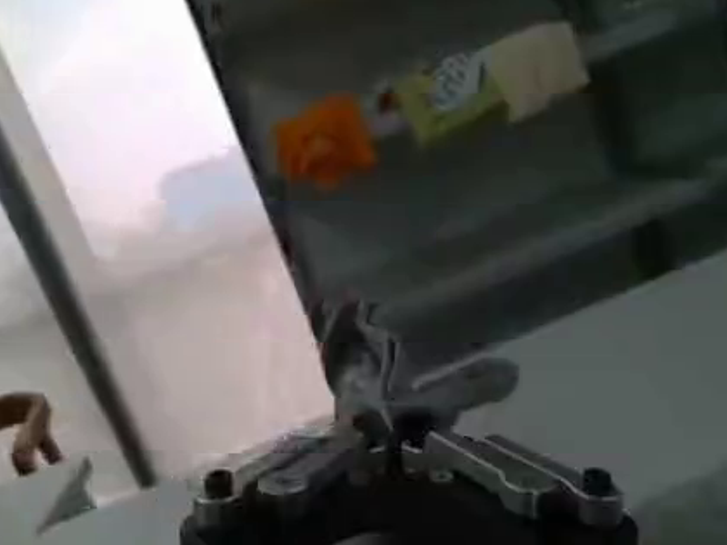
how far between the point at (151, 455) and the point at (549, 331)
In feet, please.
5.0
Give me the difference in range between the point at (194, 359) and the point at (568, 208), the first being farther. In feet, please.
1.1
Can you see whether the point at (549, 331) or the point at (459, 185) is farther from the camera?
point at (459, 185)
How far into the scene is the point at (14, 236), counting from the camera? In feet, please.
5.4
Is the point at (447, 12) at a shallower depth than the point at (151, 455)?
yes
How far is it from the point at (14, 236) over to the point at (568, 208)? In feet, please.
5.0
